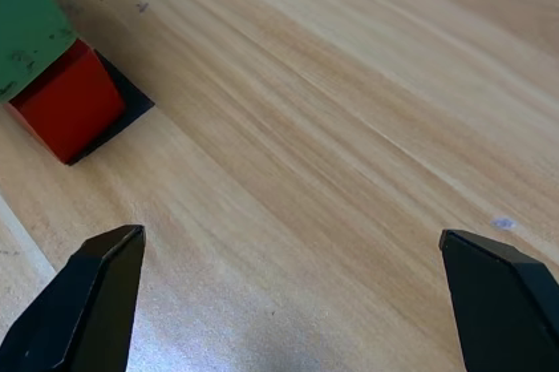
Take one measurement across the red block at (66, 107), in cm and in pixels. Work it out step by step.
Physical size ≈ 4.1 cm
Edges: (38, 135), (106, 70)
Size in pixels = sqrt((106 - 38)^2 + (135 - 70)^2) = 94 px
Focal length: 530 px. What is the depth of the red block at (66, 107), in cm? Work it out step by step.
Distance = focal length * physical size / size in pixels = 530 * 4.1 / 94 = 23.1 cm
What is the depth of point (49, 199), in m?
0.237
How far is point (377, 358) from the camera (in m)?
0.183
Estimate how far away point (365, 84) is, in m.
0.240
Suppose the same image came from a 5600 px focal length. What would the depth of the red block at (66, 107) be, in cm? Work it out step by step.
Distance = focal length * physical size / size in pixels = 5600 * 4.1 / 94 = 244.3 cm
